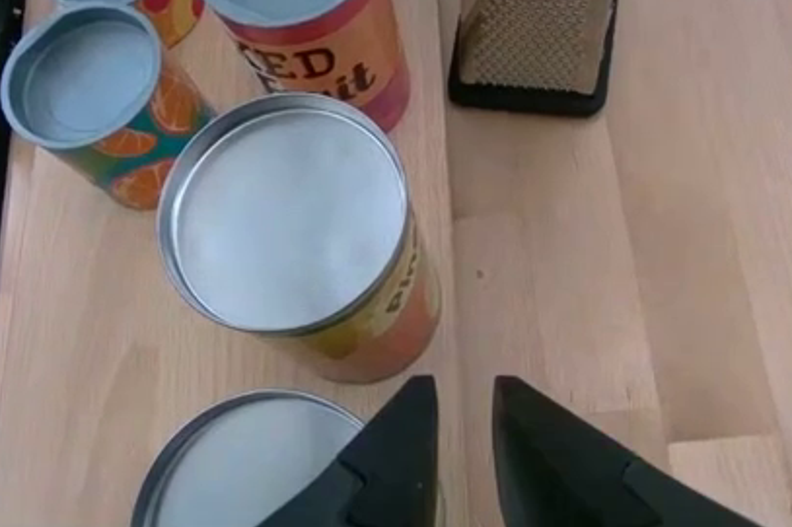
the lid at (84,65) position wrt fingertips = left 14 cm, up 6 cm and forward 16 cm
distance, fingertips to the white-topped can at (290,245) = 8 cm
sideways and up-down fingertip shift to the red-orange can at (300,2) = left 5 cm and up 7 cm
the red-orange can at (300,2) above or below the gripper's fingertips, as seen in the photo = above
